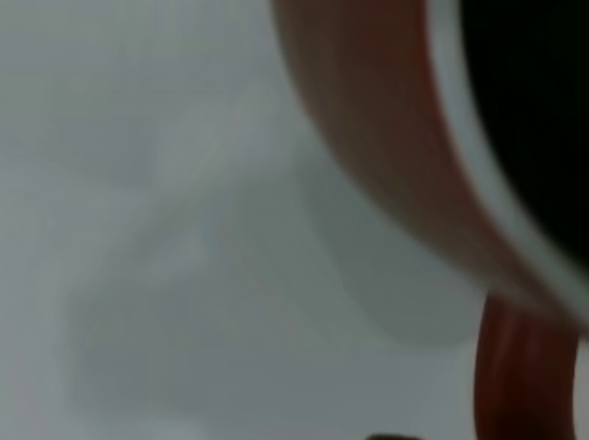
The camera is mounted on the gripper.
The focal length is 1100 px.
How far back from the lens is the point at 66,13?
17.8 centimeters
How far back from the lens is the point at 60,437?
19.7 centimeters
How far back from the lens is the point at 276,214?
19.2 centimeters
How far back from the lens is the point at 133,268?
19.1 centimeters
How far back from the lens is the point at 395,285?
19.8 centimeters
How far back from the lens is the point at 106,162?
18.5 centimeters
